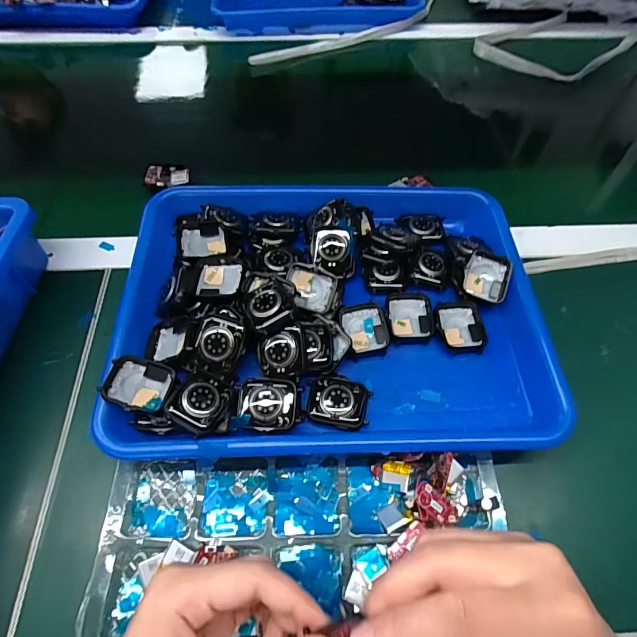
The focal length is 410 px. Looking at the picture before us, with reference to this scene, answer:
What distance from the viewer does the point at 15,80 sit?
3.866ft

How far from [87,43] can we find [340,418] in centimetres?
70.3

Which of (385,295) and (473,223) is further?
(473,223)

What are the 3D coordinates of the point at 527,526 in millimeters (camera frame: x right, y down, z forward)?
(143, 142, 277)

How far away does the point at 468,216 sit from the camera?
1.289 feet

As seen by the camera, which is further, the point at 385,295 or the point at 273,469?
the point at 385,295

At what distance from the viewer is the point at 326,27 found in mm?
638

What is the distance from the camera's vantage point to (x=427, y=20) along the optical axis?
675 mm

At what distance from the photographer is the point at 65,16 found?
60.5 centimetres

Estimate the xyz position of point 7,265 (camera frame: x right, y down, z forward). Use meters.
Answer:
(-0.244, -0.041, 0.318)

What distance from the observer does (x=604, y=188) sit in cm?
88.9

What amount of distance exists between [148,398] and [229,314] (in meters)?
0.08

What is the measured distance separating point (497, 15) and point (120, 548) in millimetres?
852

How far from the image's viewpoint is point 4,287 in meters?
0.32

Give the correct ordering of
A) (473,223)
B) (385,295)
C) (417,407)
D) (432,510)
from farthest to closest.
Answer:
(473,223) → (385,295) → (417,407) → (432,510)

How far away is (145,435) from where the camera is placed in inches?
11.04

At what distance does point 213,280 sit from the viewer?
1.075 feet

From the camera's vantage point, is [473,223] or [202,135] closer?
[473,223]

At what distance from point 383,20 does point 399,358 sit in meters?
0.58

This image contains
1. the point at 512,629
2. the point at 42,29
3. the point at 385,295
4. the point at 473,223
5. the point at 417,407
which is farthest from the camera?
the point at 42,29

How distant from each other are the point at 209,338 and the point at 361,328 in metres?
0.12

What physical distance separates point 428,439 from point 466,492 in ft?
0.15

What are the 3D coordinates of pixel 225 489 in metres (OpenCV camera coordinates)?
(-0.065, 0.119, 0.283)
